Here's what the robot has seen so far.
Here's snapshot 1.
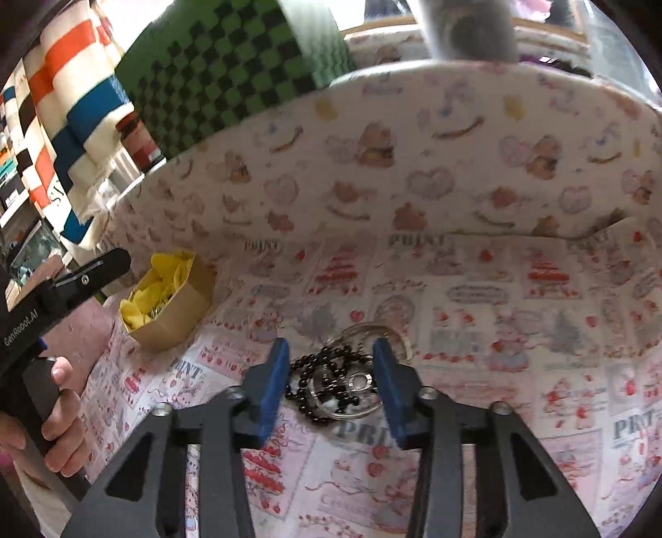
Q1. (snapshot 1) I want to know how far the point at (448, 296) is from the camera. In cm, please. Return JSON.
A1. {"result_cm": 16.1}

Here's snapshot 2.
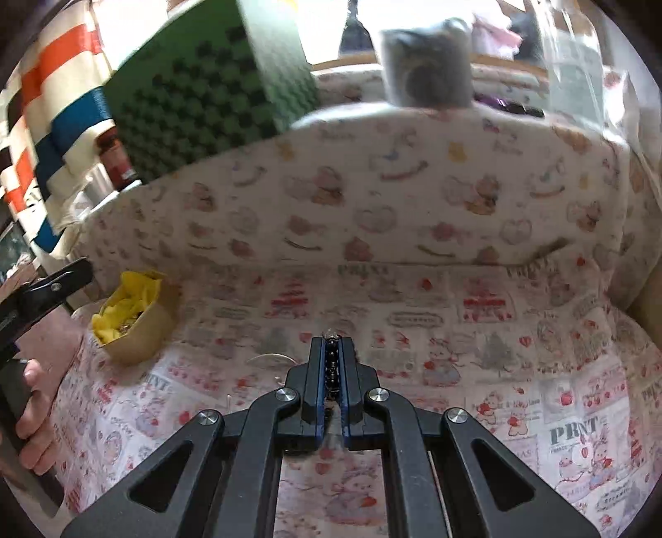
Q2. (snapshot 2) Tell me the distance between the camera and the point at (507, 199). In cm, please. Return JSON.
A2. {"result_cm": 16.8}

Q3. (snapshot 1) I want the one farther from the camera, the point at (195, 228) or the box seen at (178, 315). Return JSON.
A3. {"result": "point at (195, 228)"}

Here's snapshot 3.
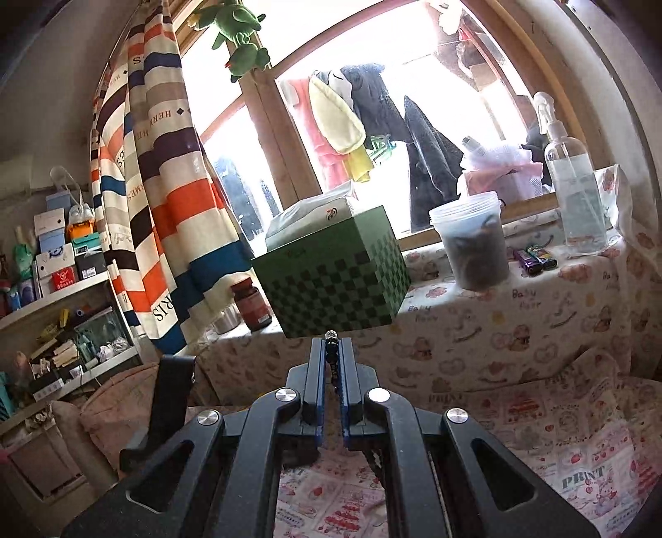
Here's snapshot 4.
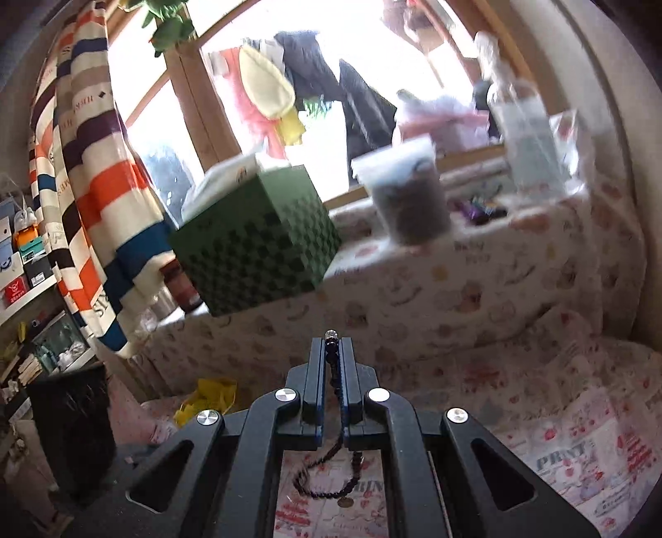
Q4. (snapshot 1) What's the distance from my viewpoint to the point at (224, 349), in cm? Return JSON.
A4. {"result_cm": 19.3}

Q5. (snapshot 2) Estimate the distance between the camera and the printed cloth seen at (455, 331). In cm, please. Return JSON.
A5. {"result_cm": 17.4}

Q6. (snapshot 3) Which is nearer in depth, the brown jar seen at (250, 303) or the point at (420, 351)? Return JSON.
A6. {"result": "point at (420, 351)"}

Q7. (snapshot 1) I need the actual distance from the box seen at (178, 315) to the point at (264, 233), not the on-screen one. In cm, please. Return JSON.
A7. {"result_cm": 13.1}

